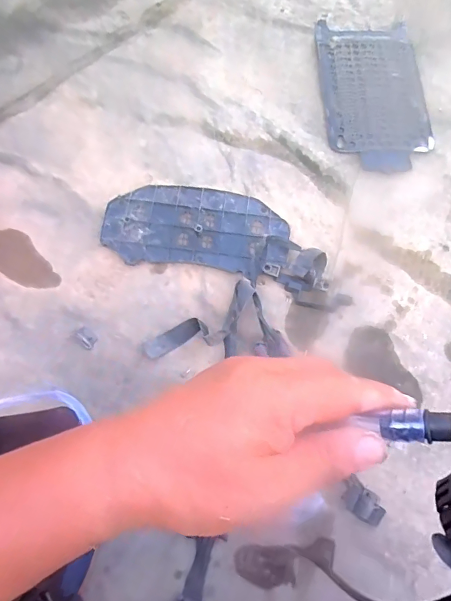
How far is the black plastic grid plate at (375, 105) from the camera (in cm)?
92.9
